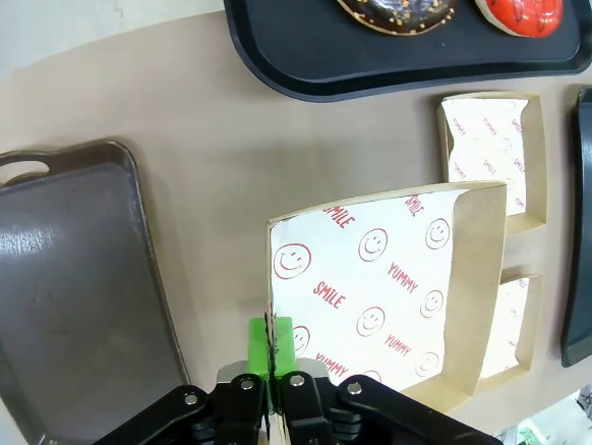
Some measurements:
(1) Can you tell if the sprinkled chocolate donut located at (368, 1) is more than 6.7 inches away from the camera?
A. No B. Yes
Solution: B
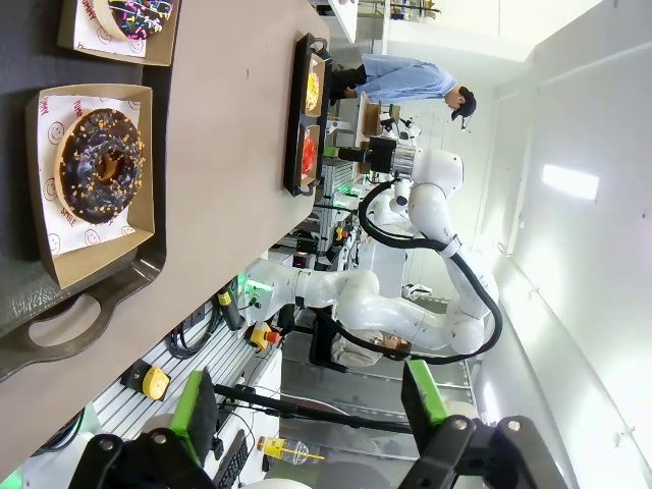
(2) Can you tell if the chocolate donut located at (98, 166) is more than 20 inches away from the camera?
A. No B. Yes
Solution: A
